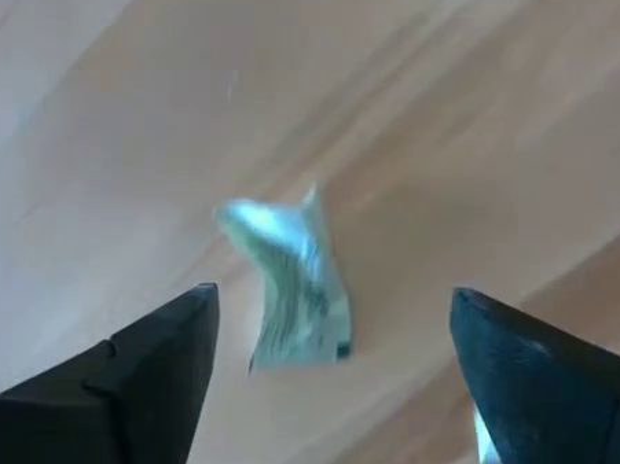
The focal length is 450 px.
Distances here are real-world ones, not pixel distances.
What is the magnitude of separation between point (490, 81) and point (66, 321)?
135 mm

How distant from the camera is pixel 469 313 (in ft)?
0.332

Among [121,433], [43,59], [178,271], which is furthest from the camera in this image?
[178,271]

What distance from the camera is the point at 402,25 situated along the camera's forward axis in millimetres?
106

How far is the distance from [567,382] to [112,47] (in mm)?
114

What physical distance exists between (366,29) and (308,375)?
103 mm

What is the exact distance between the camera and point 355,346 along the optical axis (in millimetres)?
141

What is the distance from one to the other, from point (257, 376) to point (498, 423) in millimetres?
77

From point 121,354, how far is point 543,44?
0.116m

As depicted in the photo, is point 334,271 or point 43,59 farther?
point 334,271

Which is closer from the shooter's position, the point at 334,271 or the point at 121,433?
the point at 121,433

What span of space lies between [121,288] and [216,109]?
0.059 metres

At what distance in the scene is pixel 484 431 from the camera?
0.159 m

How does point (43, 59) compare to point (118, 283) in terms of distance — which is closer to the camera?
point (43, 59)

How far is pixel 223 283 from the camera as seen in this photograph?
0.423 ft

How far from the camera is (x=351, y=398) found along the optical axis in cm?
14.9

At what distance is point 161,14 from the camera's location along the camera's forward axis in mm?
101

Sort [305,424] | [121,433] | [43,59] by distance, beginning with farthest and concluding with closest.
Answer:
1. [305,424]
2. [43,59]
3. [121,433]

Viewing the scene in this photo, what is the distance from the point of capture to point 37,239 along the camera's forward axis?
0.120 m

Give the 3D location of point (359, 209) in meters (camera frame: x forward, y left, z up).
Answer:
(0.123, -0.014, 0.006)

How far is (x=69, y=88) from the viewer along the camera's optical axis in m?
0.105

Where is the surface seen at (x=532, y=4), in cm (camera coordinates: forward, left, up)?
(10.6, -5.3, 5.4)

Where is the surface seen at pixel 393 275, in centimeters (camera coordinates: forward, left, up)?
(13.2, -2.5, -1.3)
